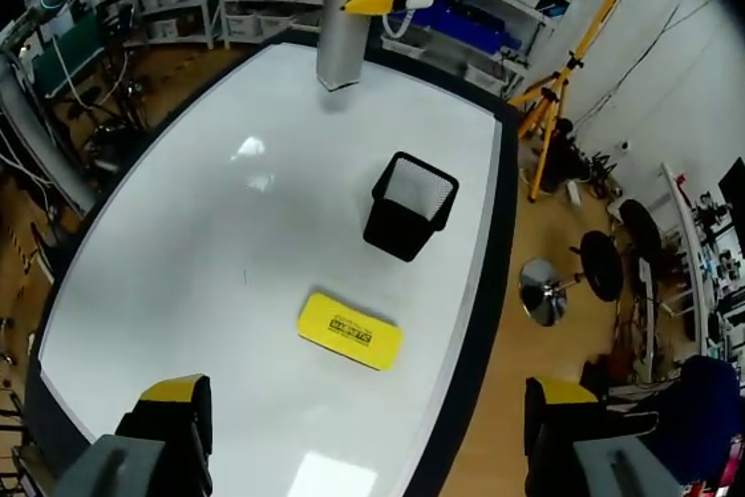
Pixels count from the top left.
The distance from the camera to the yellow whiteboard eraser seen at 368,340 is 28.3 centimeters.
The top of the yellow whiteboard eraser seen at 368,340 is 2.9 centimeters above the table.
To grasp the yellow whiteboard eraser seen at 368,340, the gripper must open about 4.8 centimeters.
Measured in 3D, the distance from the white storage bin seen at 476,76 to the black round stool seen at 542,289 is 139.5 centimeters.
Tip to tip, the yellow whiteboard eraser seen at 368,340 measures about 10.9 centimeters.
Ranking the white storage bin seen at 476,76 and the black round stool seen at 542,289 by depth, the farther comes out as the white storage bin.
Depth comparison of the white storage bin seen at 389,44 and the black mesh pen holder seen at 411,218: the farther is the white storage bin.
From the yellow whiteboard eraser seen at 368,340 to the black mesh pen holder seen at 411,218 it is 13.2 centimeters.
